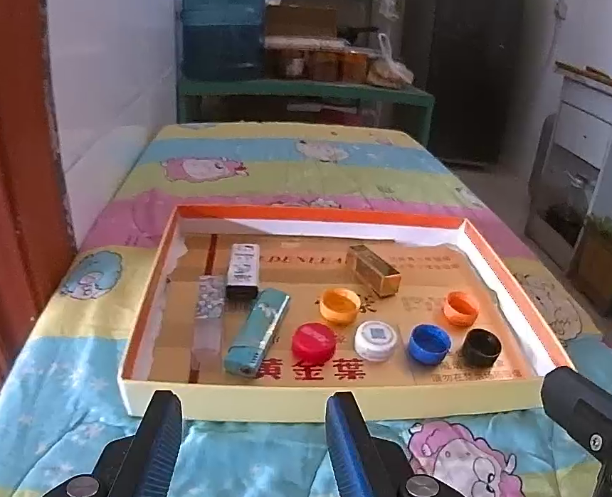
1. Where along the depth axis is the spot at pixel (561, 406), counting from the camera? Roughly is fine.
roughly 5 inches
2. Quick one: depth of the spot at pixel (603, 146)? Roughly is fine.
roughly 50 inches
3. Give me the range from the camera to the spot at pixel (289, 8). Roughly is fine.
roughly 51 inches
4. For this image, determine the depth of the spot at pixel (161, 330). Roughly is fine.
roughly 12 inches
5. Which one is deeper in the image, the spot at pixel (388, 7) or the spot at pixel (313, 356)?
the spot at pixel (388, 7)
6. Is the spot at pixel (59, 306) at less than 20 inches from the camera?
yes
